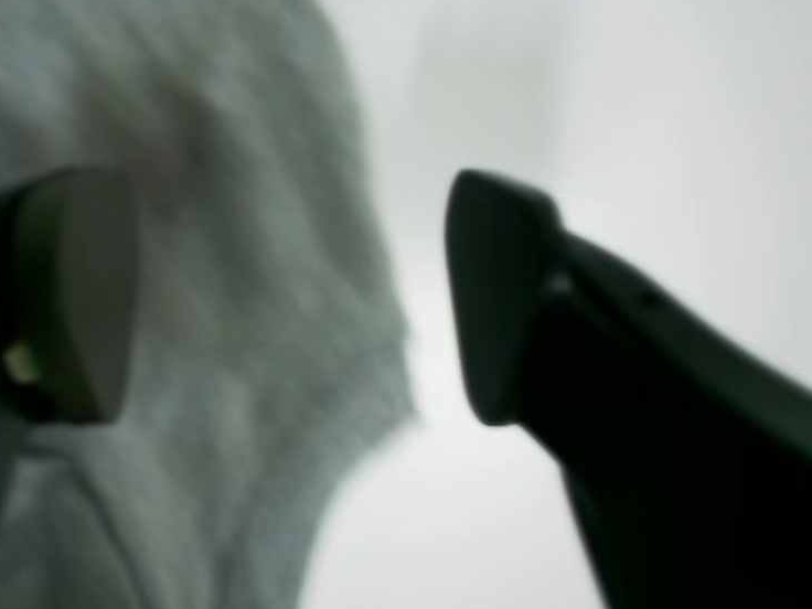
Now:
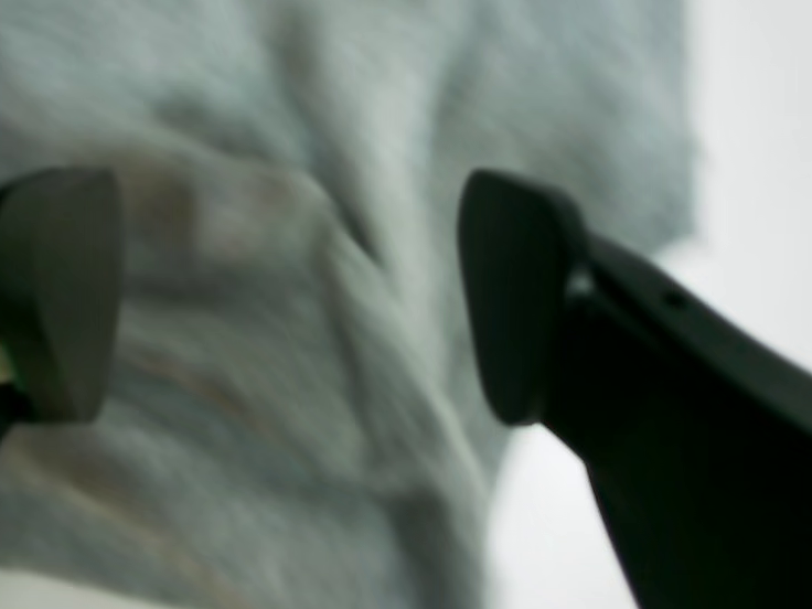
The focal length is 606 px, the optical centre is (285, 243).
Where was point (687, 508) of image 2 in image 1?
on the gripper
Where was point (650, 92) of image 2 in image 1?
[369, 162]
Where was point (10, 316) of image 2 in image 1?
on the gripper
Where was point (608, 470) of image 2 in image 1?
on the gripper
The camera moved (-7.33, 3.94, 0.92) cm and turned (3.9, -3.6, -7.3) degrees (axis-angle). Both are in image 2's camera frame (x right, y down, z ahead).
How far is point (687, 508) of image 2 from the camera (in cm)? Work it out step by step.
In image 1: it moves with the camera, so can't triangulate
Estimated depth ≈ 6.3 cm
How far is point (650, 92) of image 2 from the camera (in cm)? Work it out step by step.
In image 1: (369, 162)
Lens distortion: small
With the camera's turn undone = (369, 162) rotated by (-3.9, 3.6, 7.3) degrees = (415, 217)
Parallax in x = 415 − 650 = -235 px
Pixels from centre = 415 − 285 = 130 px
Depth = (focal length × move right − pixels from centre × move ahead) ÷ parallax = (606 × (-7.33) − 130 × 0.92) ÷ (-235) = (-4441.98 − 119.6) ÷ (-235) = -4561.58 ÷ (-235) = 19.4 cm
